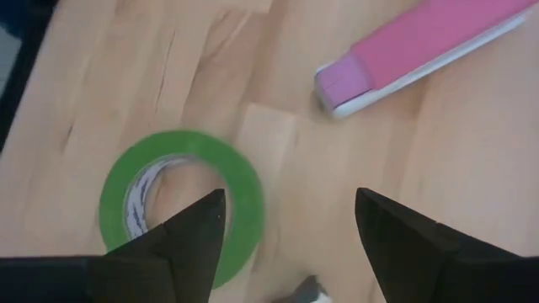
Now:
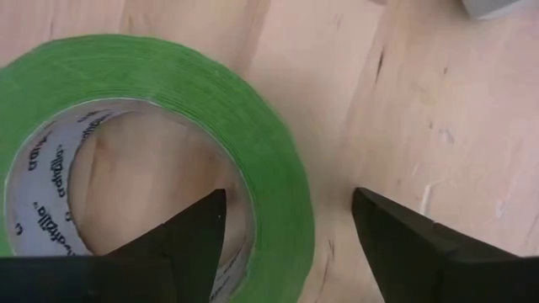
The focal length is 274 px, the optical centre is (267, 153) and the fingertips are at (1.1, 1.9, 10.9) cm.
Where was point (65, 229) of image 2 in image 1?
[141, 221]
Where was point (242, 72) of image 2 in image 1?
[232, 143]
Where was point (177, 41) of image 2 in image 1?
[203, 131]
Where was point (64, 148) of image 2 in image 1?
[148, 179]
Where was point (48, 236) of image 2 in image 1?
[135, 222]
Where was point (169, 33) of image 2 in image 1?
[199, 127]
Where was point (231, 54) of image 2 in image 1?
[227, 136]
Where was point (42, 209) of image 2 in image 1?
[135, 208]
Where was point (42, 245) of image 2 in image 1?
[134, 226]
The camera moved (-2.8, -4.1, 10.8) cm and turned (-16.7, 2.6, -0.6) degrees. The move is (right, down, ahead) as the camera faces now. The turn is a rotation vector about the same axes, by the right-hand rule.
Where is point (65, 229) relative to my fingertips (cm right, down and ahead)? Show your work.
Same point in image 1: (141, 221)
Lens distortion: small
Corrected for the turn = (141, 221) rotated by (16.7, -2.6, 0.6) degrees = (129, 139)
Shift in y = 139 − 229 = -90 px
Pixels from centre = 139 − 153 = -14 px
Depth = (focal length × move down − pixels from centre × move ahead) / shift = (274 × (-4.1) − (-14) × 10.8) / (-90) = (-1123.4 − (-151.2)) / (-90) = -972.2 / (-90) = 10.8 cm
Right of the camera = (x − centre x) × depth / focal length = (65 − 267) × 10.8 / 274 = -8.0 cm
Down from the camera = (y − centre y) × depth / focal length = (229 − 153) × 10.8 / 274 = 3.0 cm
Offset = (right, down, depth) − fingertips = (-8.0, 3.0, 10.8) − (1.1, 1.9, 10.9) = (-9.1, 1.1, -0.1) cm
If I closed now, would that point be between the fingertips? no
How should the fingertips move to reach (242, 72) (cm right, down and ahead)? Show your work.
Same point in image 1: (232, 143)
Lens distortion: small, but there's too little parallax to triangulate reliably
Depth by eye ≈ 10.3 cm
Right of the camera = (x − centre x) × depth / focal length = (242 − 267) × 10.3 / 274 = -0.9 cm
Down from the camera = (y − centre y) × depth / focal length = (72 − 153) × 10.3 / 274 = -3.0 cm
Offset = (right, down, depth) − fingertips = (-0.9, -3.0, 10.3) − (1.1, 1.9, 10.9) = (-2.0, -4.9, -0.6) cm
If I closed now, would that point be between the fingertips? no
